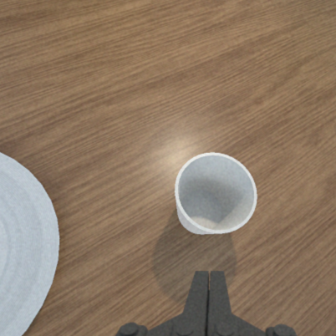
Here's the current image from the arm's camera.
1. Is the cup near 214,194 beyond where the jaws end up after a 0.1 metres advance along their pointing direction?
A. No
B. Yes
B.
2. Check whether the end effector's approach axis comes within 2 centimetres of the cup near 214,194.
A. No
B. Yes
A.
